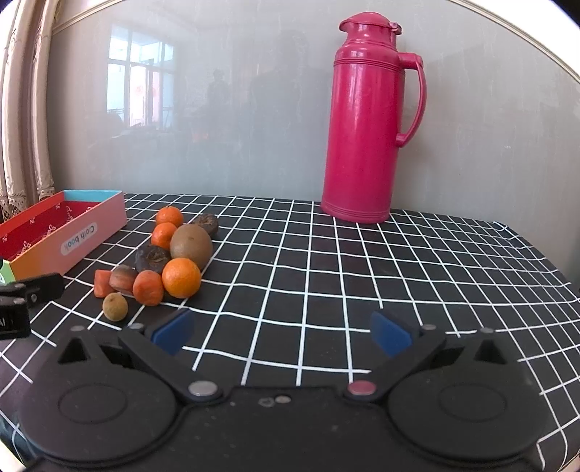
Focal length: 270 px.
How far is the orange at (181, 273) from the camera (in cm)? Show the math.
Real span ≈ 3.9 cm
Edges: (181, 257), (181, 298)
Span in the image = 298 - 257 = 41 px
Depth = focal length × real span / span in the image = 270 × 3.9 / 41 = 25.7 cm
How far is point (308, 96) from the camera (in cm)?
48.2
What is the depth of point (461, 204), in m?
0.539
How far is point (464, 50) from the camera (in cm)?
37.9
